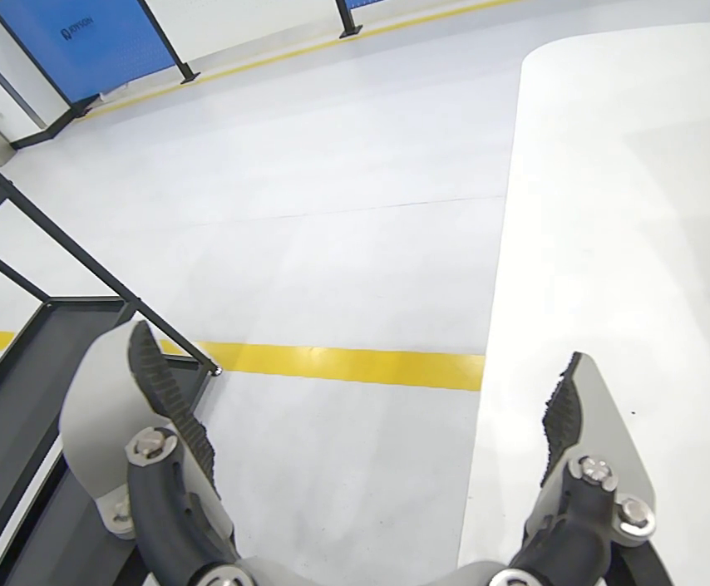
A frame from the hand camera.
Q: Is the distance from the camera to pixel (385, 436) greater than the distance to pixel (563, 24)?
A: No.
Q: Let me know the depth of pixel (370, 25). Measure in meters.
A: 2.69
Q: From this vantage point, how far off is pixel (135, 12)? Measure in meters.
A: 3.03
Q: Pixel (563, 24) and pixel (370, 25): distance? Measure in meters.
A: 1.25
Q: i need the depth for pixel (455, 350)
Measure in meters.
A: 0.99
